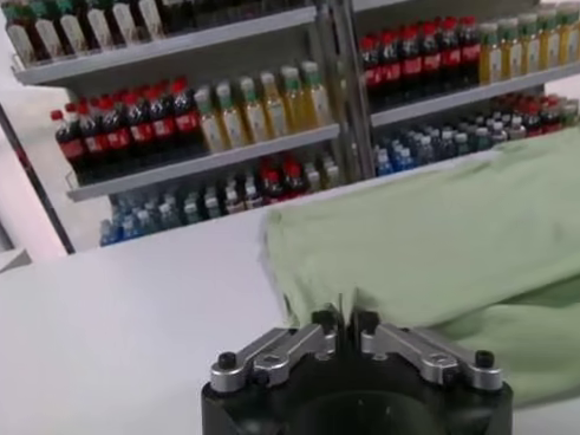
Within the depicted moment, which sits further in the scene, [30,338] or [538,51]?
[538,51]

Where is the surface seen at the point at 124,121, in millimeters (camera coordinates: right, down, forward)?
(-502, -293, 1227)

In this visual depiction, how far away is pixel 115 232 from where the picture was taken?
53.03 inches

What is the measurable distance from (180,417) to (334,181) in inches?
45.70

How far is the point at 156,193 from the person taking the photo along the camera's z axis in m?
1.496

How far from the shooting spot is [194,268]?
415 mm

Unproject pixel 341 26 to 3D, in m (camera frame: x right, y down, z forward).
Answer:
(0.149, -0.541, 1.094)

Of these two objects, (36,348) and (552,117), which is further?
(552,117)

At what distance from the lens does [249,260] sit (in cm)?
40.4

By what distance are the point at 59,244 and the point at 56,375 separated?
1.934 m

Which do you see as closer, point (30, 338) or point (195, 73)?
point (30, 338)

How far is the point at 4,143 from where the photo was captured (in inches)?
71.98

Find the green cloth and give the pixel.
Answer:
[473, 237]

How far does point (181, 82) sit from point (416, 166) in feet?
2.756

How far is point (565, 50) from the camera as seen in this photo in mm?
1245

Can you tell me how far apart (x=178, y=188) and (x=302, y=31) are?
0.739 metres

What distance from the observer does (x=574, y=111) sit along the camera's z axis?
129.8 centimetres

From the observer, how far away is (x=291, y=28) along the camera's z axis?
1.409 m
